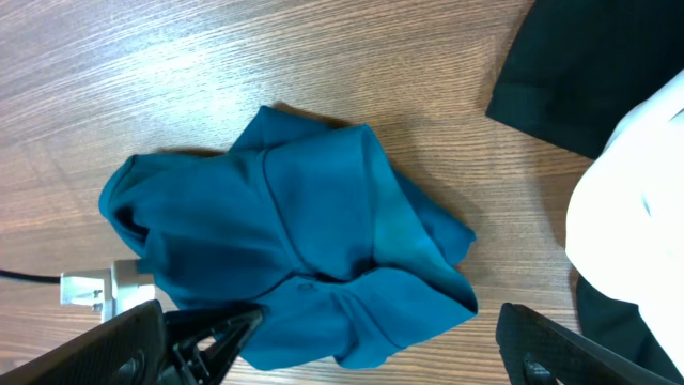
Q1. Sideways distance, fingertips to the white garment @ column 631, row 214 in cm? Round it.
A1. 18 right

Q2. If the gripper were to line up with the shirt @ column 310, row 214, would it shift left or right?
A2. left

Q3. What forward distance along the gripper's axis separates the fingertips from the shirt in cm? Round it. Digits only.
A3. 17

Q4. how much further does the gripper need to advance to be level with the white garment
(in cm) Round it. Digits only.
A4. 11

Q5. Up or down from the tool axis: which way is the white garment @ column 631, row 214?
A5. down

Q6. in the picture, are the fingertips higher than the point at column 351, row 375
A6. yes

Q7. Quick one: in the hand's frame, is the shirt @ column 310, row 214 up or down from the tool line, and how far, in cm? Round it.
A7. 6 down

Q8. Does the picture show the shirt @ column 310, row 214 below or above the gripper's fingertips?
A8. above

